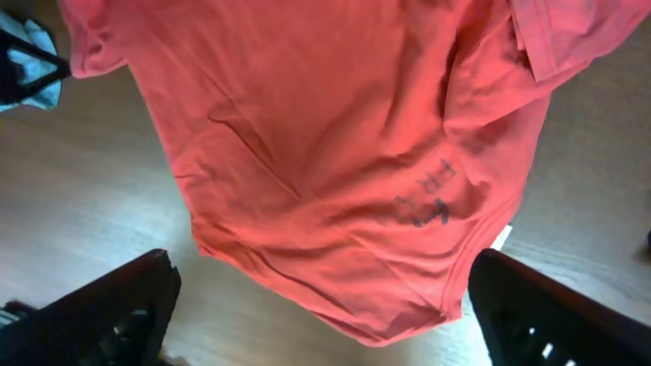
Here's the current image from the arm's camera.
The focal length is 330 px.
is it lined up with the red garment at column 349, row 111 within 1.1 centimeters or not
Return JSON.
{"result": false}
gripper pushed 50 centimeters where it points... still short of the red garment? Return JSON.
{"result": false}
